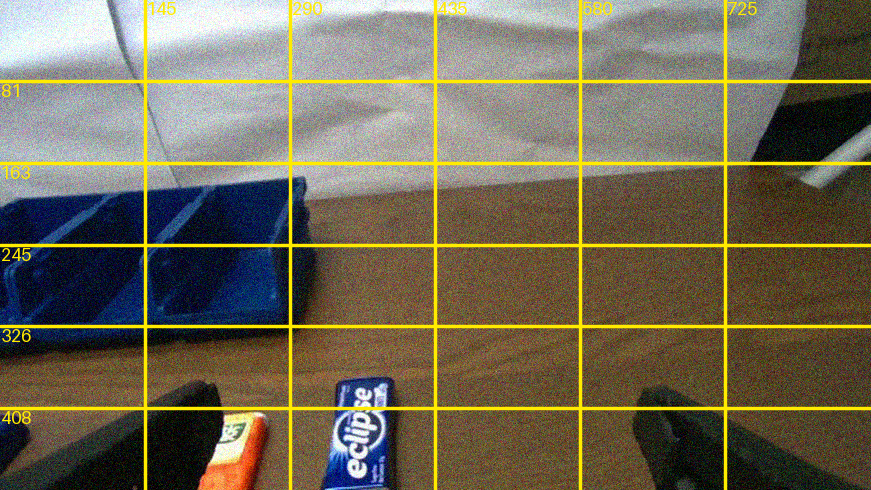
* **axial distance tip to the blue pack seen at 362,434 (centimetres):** 9.8
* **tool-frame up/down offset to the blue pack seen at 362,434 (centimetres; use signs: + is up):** -13.8
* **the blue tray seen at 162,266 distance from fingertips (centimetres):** 33.4
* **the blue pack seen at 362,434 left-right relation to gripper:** left
